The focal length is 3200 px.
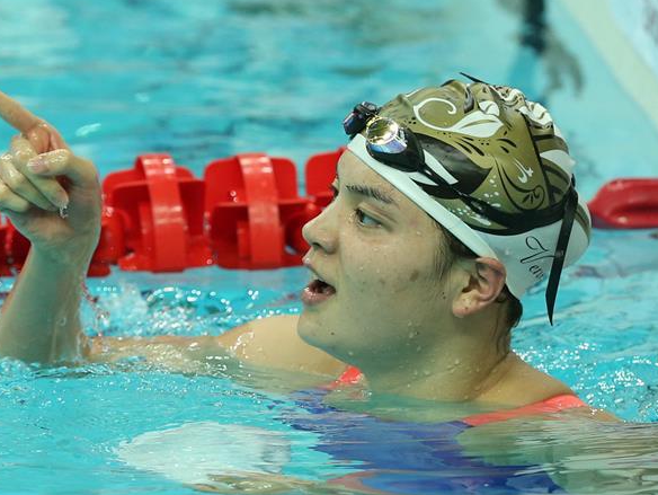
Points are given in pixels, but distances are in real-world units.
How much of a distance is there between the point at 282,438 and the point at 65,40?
7152mm

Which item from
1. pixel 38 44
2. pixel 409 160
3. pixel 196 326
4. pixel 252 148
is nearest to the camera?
pixel 409 160

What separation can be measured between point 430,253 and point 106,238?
9.58 feet

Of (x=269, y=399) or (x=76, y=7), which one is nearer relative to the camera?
(x=269, y=399)

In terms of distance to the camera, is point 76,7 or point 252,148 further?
point 76,7

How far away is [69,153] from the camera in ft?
18.4

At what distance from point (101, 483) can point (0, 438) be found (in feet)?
1.63

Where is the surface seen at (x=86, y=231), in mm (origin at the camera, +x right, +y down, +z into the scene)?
(-447, -29, 5892)

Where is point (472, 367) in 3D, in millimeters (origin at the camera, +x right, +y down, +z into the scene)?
(259, 215, 5770)

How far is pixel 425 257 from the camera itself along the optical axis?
5519 mm

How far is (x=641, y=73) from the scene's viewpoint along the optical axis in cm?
1146

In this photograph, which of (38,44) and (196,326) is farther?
(38,44)

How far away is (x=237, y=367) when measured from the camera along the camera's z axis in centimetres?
659

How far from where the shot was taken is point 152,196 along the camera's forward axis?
27.6 feet

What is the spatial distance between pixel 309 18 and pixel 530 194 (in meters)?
8.12

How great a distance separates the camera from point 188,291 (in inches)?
329

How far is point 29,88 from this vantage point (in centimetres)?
1163

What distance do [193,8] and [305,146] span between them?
9.69 feet

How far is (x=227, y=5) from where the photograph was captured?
13.7 m

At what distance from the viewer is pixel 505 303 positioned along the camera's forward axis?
5.76 metres

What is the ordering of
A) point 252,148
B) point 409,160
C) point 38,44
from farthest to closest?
1. point 38,44
2. point 252,148
3. point 409,160

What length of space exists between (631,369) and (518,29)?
6.36m

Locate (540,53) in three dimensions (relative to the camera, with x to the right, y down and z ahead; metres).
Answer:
(0.85, -0.78, 12.87)
